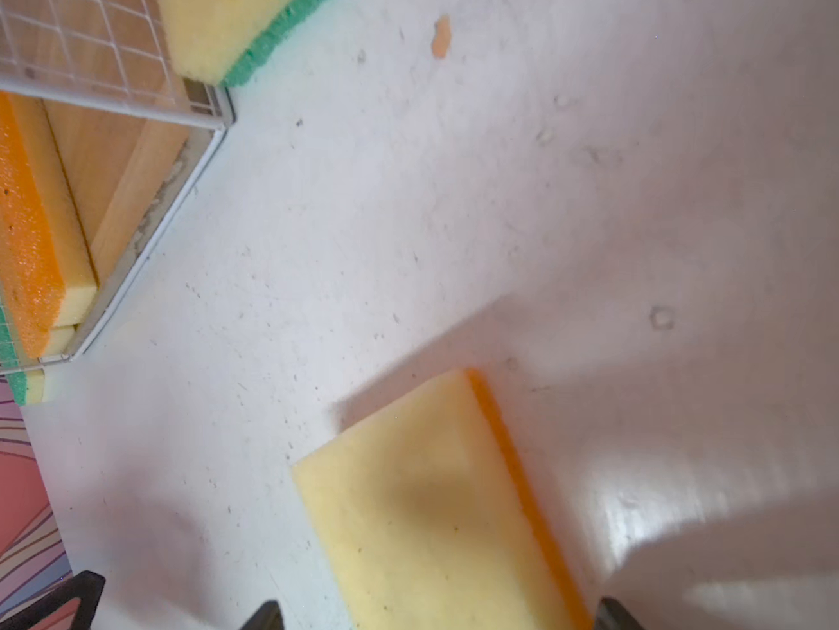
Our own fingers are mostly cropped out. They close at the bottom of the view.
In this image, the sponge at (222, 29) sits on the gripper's left.
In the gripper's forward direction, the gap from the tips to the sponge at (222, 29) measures 3.5 in.
